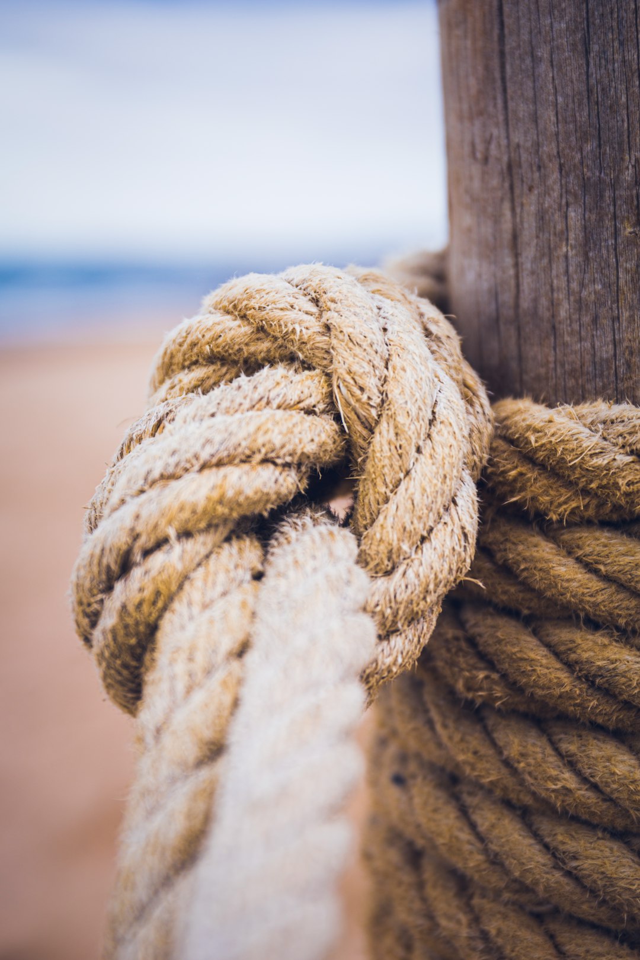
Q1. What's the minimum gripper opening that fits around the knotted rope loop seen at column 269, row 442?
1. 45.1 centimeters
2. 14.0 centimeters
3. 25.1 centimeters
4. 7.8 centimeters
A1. 2.

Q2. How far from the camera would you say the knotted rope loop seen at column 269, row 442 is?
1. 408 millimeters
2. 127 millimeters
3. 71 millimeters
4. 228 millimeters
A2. 4.

